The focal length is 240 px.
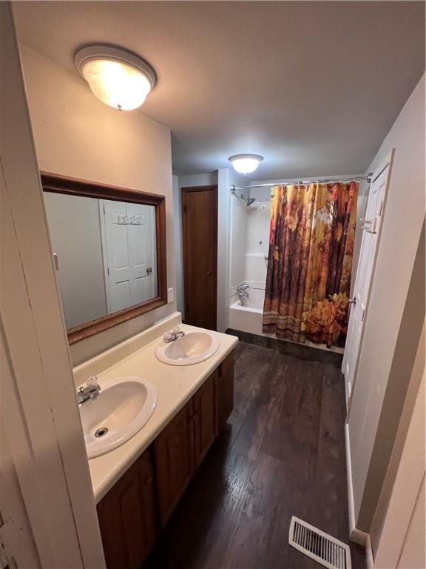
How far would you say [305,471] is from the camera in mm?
1623

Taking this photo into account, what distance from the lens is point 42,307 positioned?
1.52 feet

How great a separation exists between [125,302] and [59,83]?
1143 mm

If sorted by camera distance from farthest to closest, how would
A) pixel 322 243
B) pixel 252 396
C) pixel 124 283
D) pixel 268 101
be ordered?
pixel 322 243
pixel 252 396
pixel 124 283
pixel 268 101

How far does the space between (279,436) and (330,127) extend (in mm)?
2266

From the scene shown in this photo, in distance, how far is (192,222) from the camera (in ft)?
11.0

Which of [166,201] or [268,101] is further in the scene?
[166,201]

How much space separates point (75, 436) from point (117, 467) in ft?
1.38

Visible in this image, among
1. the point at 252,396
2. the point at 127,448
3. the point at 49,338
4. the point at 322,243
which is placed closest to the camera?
the point at 49,338

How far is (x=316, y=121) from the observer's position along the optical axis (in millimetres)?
1524

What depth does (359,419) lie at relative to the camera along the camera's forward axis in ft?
5.01

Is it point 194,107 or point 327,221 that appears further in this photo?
point 327,221

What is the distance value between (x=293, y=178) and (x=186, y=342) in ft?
8.64

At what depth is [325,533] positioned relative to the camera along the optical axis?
1.30 m

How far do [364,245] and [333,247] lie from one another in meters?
0.51

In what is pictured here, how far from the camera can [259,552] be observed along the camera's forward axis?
122cm

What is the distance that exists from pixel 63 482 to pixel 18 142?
69 cm

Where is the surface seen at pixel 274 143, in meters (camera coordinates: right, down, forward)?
(0.49, -1.12, 1.92)

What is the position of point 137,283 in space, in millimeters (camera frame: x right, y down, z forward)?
(-527, -8, 1675)

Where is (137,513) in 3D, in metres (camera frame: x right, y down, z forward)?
(-0.33, 1.00, 1.05)

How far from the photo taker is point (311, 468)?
5.39 ft

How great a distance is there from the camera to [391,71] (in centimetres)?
102

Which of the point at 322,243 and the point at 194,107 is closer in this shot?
the point at 194,107
